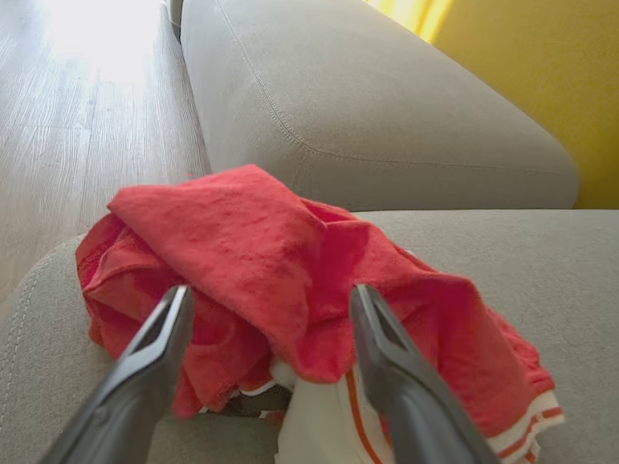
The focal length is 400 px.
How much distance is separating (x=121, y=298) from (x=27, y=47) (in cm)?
156.6

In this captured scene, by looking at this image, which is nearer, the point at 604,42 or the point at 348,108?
the point at 348,108

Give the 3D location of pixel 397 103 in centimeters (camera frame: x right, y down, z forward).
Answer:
(13.4, -19.8, 63.4)

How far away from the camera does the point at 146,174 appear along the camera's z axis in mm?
931

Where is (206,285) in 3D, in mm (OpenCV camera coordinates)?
(-37, 19, 139)

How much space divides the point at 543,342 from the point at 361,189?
0.912 feet

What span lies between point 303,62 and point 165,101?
0.71 m

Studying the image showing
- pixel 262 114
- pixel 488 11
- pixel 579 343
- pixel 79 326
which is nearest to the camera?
pixel 79 326

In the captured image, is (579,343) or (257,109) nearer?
(579,343)

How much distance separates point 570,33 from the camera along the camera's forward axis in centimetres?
76.6

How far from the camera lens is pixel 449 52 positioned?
1.01 metres

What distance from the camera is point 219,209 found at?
0.17m

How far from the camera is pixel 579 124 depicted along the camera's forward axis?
2.433ft

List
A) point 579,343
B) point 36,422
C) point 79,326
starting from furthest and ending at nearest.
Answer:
point 579,343, point 79,326, point 36,422

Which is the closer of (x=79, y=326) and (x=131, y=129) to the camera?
(x=79, y=326)

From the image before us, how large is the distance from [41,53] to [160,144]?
2.180ft

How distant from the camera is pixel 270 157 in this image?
52.9 cm

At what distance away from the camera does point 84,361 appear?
22.3cm

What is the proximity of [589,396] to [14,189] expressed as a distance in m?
0.97

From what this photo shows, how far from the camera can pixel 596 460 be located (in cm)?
24.7

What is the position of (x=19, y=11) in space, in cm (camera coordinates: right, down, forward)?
(-117.4, -89.9, 148.5)

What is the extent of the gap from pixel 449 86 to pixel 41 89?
1.10 metres

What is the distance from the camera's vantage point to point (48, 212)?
2.502 feet
